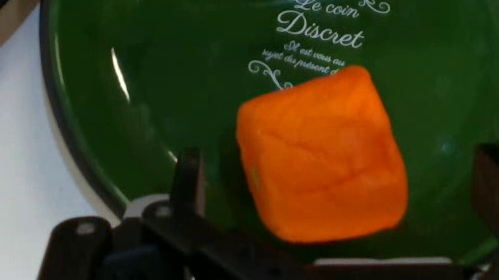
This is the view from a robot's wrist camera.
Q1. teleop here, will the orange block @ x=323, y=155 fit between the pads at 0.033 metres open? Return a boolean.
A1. false

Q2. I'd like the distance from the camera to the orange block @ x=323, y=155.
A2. That's 0.215 metres.

